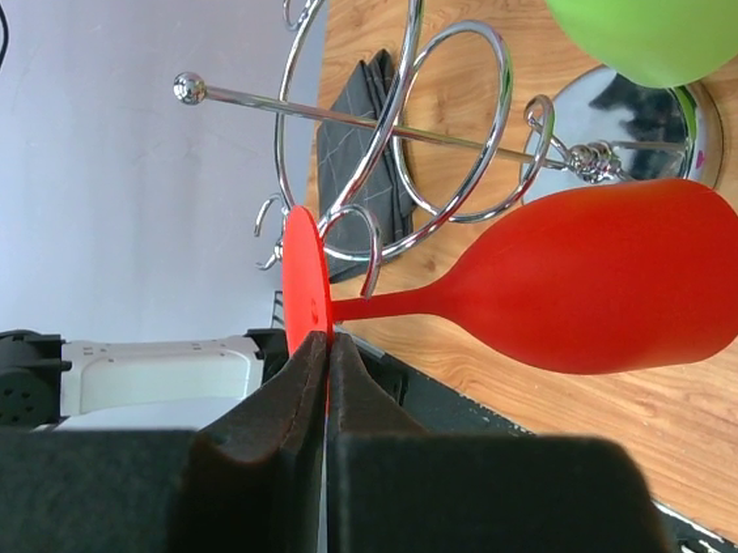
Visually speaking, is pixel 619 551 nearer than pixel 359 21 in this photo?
Yes

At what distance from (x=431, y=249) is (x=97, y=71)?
0.55 meters

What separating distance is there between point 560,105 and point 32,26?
0.69 m

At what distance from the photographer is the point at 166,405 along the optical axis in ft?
2.75

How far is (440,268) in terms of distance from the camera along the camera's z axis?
0.54 meters

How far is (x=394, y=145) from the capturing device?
59.3cm

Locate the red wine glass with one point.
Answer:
(592,279)

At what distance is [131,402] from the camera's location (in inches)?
19.24

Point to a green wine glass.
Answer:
[657,16]

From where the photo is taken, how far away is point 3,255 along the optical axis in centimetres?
69.4

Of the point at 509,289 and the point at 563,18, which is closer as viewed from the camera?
the point at 509,289

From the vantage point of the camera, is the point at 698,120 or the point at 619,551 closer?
the point at 619,551

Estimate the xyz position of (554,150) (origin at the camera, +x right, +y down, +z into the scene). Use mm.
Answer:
(140, -95, 388)

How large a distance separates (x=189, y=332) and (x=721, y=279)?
2.607 feet

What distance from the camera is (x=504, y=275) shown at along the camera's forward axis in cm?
19.0

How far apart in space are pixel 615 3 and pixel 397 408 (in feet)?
0.70

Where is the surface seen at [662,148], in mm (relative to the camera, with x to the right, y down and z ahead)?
(191, -83, 335)

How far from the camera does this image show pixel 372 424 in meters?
0.08

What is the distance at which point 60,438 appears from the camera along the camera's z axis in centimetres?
3.3
